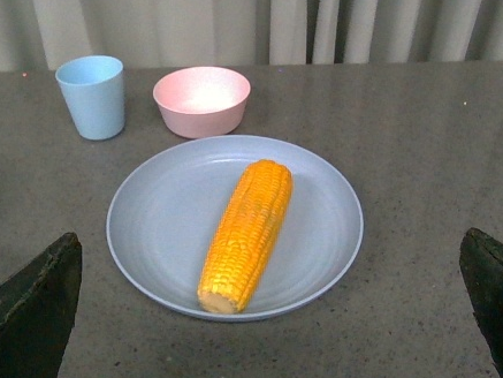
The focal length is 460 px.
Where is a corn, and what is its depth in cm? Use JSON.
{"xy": [250, 224], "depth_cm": 36.1}
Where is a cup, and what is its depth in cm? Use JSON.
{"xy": [94, 97], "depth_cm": 50.6}
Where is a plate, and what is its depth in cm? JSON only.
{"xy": [166, 209], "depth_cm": 43.6}
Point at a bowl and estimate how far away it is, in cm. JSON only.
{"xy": [202, 100], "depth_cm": 59.9}
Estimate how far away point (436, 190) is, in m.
0.462
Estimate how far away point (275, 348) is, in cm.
32.4
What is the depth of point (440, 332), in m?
0.332
